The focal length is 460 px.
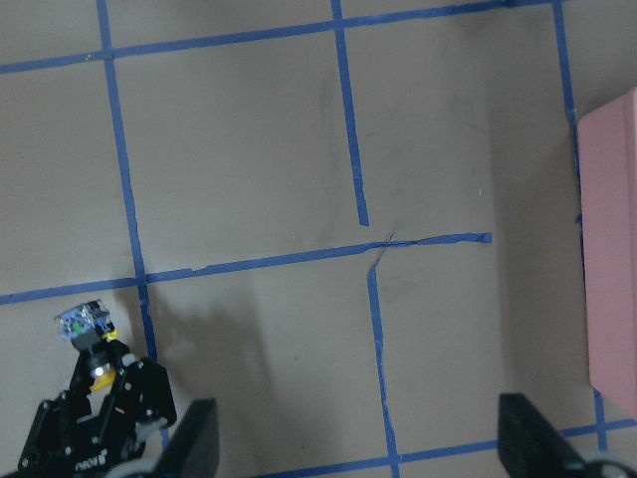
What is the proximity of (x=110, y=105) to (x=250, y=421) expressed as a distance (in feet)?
1.199

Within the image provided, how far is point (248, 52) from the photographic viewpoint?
480mm

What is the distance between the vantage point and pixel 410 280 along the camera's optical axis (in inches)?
19.58

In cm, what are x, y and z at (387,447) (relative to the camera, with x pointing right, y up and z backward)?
(7.4, -22.7, -50.6)

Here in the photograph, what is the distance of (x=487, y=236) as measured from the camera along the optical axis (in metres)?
0.496

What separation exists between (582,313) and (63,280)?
56.0cm

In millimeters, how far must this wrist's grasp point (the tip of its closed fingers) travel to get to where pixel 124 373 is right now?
298

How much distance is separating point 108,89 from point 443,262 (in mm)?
395

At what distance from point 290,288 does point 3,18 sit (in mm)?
405

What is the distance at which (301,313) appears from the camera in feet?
1.626

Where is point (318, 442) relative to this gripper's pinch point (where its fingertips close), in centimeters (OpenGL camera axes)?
(-1.4, -16.2, -34.3)

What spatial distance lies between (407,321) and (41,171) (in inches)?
16.40

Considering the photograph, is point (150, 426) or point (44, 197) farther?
point (44, 197)

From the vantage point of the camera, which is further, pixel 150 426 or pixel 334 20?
pixel 334 20

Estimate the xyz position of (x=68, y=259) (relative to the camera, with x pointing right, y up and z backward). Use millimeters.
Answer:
(-264, -20, -485)

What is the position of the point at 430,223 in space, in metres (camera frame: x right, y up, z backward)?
(0.119, 0.018, -0.495)

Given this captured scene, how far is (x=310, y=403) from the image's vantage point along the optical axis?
50.1cm

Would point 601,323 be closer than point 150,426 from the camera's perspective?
No

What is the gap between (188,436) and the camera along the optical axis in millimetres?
121

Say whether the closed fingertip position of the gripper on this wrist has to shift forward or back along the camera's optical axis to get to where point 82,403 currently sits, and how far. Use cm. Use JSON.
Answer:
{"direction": "forward", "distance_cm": 22.9}

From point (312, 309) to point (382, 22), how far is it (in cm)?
31.1

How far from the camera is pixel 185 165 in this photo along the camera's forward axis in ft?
1.587

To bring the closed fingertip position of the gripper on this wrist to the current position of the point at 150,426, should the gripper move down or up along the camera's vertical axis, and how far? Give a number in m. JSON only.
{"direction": "down", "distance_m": 0.099}

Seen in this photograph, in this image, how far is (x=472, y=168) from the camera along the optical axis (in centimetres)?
49.3

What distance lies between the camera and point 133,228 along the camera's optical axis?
1.593 feet
